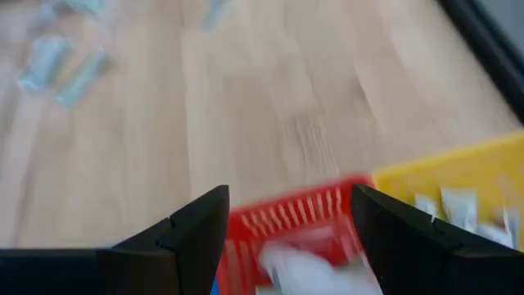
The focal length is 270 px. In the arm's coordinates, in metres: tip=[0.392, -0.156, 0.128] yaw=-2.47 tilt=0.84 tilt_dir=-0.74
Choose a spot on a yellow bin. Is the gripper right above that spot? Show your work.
Yellow bin: pixel (483, 167)
Where the gripper would land: (302, 239)
Gap right in the image: about 0.137 m
Gap up in the image: about 0.043 m
Image right, in the arm's axes = (cos(yaw), sin(yaw)) = (cos(-2.47), sin(-2.47)) = (-0.783, -0.622)
Image up, in the arm's axes = (-sin(yaw), cos(yaw)) = (0.622, -0.783)
Move = gap right * image right + gap up * image up = 0.137 * (-0.783, -0.622) + 0.043 * (0.622, -0.783) = (-0.081, -0.119) m
New position = tip + move = (0.392, -0.156) + (-0.081, -0.119) = (0.311, -0.275) m
Distance to move = sqrt((-0.081)^2 + (-0.119)^2) = 0.144 m
Lined up (within 0.02 m)? 0.144 >= 0.02, so no
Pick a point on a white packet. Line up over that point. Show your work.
White packet: pixel (459, 199)
Where the gripper would land: (302, 239)
Gap right in the image: about 0.123 m
Gap up in the image: about 0.024 m
Image right, in the arm's axes = (cos(yaw), sin(yaw)) = (cos(-2.47), sin(-2.47)) = (-0.783, -0.622)
Image up, in the arm's axes = (-sin(yaw), cos(yaw)) = (0.622, -0.783)
Move = gap right * image right + gap up * image up = 0.123 * (-0.783, -0.622) + 0.024 * (0.622, -0.783) = (-0.081, -0.095) m
New position = tip + move = (0.392, -0.156) + (-0.081, -0.095) = (0.311, -0.251) m
Distance to move = sqrt((-0.081)^2 + (-0.095)^2) = 0.125 m
Lined up to begin with (within 0.02 m)? 0.125 >= 0.02, so no
